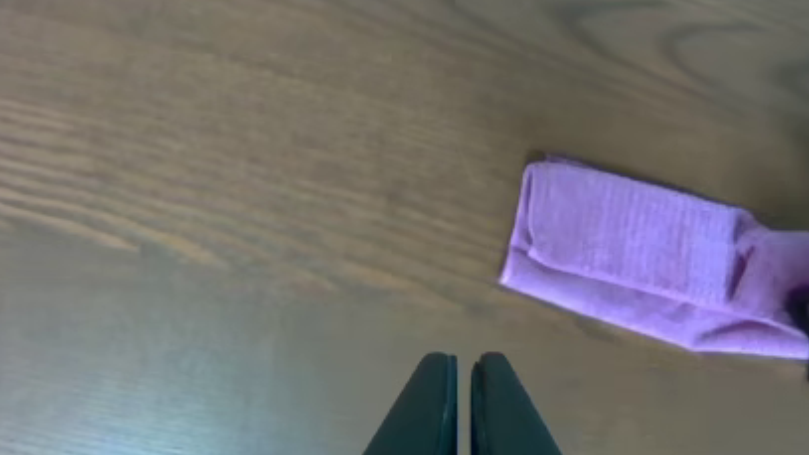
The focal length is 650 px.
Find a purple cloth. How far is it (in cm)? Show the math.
Location: (647, 257)
Edges: (663, 337), (700, 199)
Apparent span = √((700 − 663)² + (337 − 199)²) = 143 px
Real span ≈ 10.7 cm
Distance = focal length × real span / apparent span = 650 × 10.7 / 143 = 48.6 cm
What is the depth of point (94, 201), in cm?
41.9
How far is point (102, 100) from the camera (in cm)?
43.6
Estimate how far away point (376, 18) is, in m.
0.49
